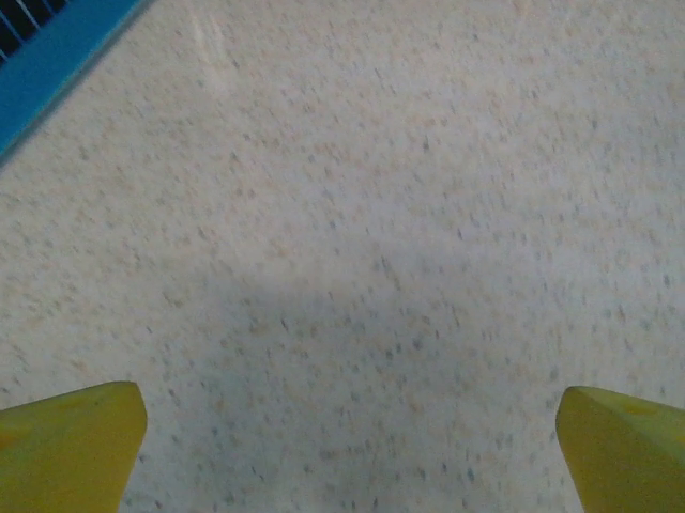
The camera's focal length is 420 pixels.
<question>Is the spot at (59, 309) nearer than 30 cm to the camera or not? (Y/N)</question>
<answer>Y</answer>
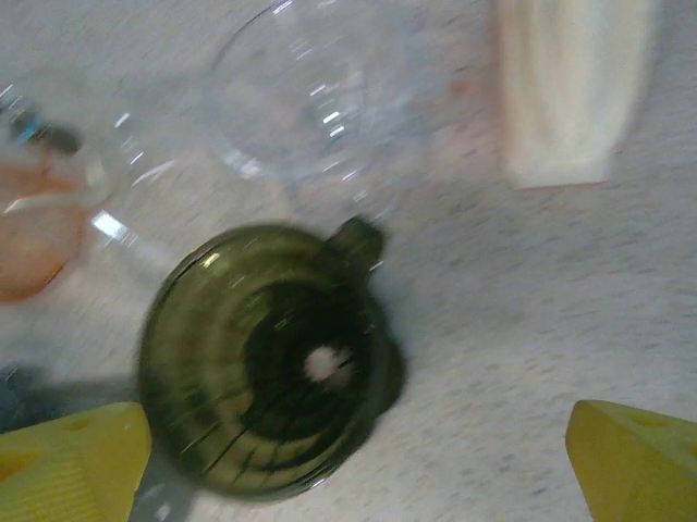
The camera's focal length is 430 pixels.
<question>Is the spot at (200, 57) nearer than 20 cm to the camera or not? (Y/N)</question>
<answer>N</answer>
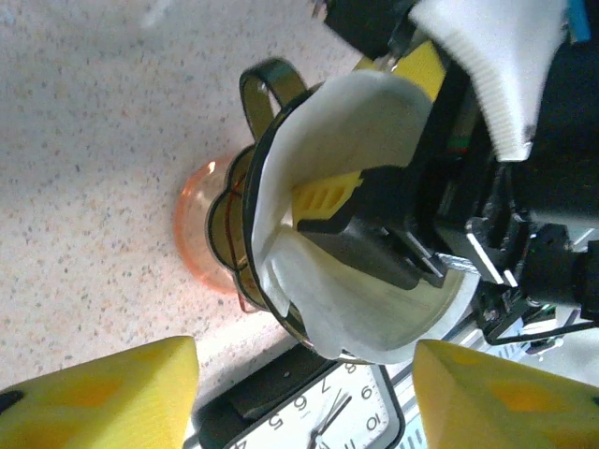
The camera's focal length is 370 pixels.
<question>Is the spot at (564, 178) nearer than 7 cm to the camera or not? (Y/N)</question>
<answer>N</answer>
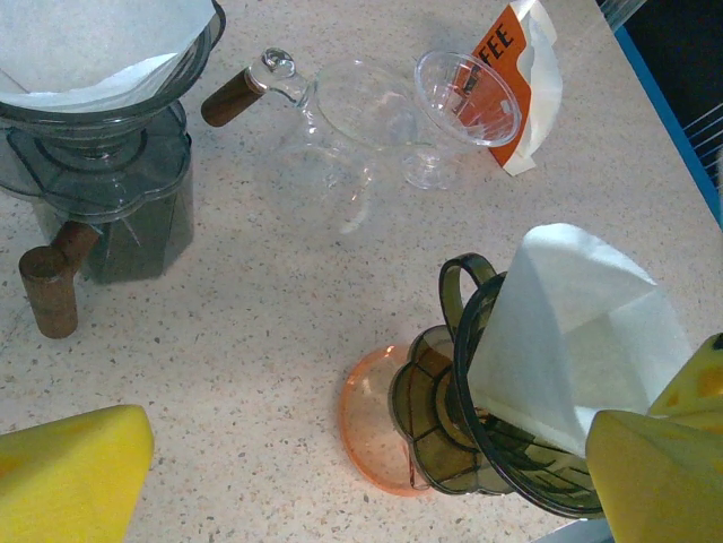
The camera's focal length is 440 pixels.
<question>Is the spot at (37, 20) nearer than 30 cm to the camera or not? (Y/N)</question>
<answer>Y</answer>
